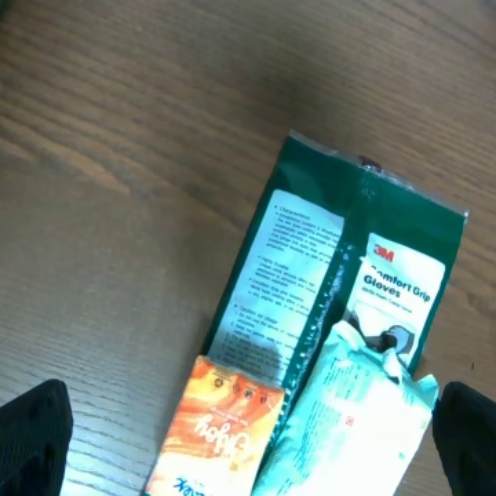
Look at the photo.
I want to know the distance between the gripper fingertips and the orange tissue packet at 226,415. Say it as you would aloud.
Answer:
Fifteen centimetres
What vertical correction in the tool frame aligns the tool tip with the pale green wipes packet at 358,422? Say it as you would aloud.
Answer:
Twelve centimetres down
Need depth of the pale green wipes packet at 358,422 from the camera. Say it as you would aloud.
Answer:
Twenty-five centimetres
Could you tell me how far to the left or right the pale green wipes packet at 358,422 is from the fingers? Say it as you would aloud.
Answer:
Six centimetres to the right
